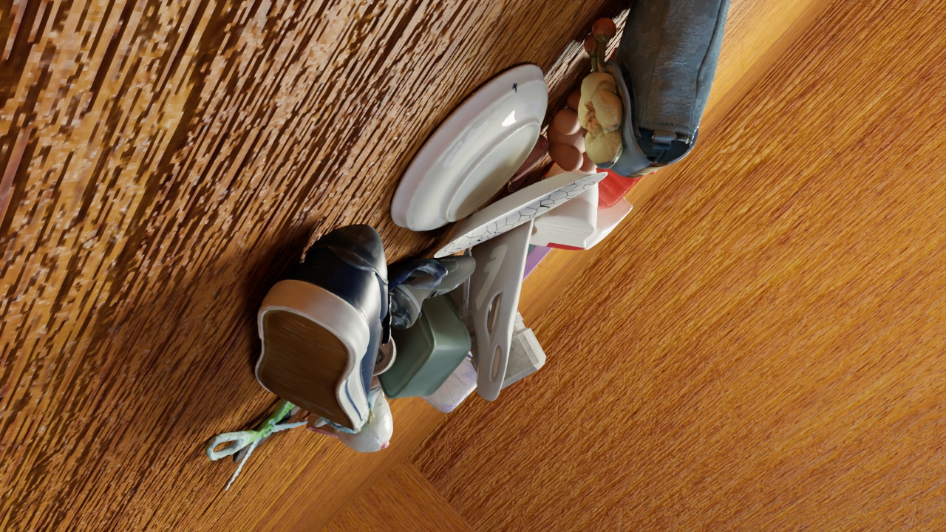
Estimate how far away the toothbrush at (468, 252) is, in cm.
78.5
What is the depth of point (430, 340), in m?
0.799
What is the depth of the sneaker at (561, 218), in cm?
91.3
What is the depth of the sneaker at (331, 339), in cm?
58.7
